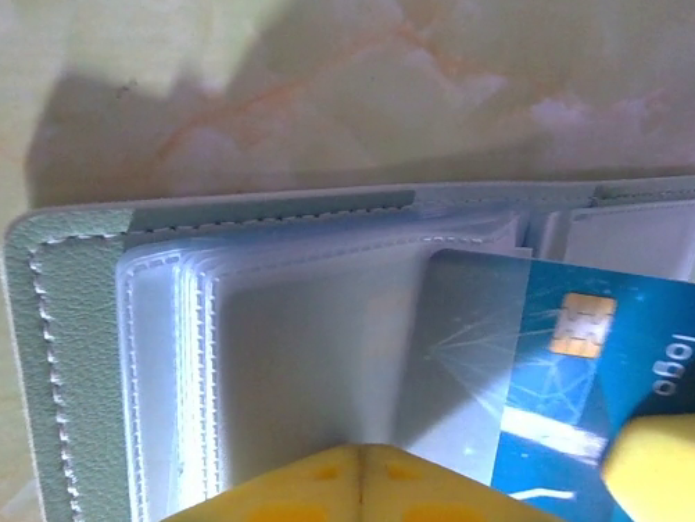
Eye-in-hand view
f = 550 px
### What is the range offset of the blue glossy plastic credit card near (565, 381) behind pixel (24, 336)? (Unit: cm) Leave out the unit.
3.0

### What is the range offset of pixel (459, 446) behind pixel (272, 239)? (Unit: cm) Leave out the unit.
3.0

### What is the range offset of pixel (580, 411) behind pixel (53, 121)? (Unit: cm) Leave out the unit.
3.2

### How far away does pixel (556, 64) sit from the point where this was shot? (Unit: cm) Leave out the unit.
9.8

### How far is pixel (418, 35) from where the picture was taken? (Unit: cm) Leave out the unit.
8.2

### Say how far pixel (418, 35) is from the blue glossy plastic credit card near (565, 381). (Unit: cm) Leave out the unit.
6.3

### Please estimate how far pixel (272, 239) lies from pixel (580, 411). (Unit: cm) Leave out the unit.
6.3

